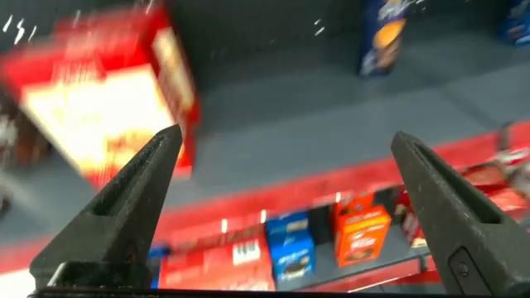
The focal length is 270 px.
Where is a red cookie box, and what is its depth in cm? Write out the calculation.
Location: (230, 266)
Opposite edges: (162, 262), (270, 262)
Size in the image = 270 − 162 = 108 px
True size ≈ 23.5 cm
Distance from the camera = focal length × true size ÷ size in the image = 270 × 23.5 ÷ 108 = 58.8 cm
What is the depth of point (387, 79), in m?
0.47
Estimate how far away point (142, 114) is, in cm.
33.4
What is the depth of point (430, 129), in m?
0.38
